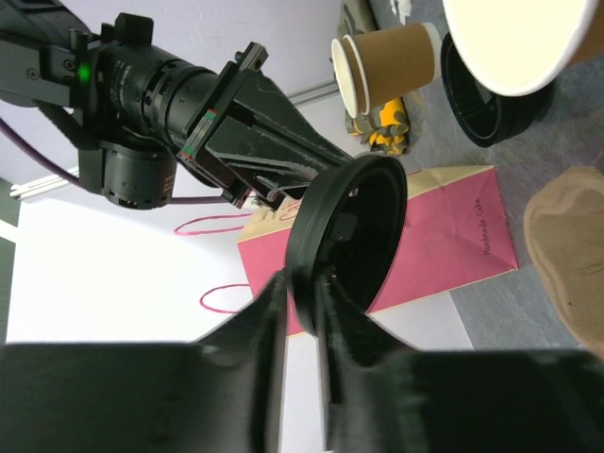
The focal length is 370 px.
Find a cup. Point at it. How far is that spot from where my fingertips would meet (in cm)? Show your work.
Where the fingertips would meet: pixel (303, 274), depth ≈ 14.9 cm
Cup: pixel (380, 65), depth ≈ 38.0 cm
Forward = object depth - fingertip depth = 38.0 - 14.9 = 23.1 cm
Right of the fingertips ≈ 7.8 cm
Down from the fingertips ≈ -18.6 cm
Straight-line distance = sqrt(forward^2 + right^2 + down^2) = sqrt(23.1^2 + 7.8^2 + (-18.6)^2) = 30.7 cm
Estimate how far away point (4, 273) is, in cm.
181.0
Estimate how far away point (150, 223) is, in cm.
84.3
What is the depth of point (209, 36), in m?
0.730
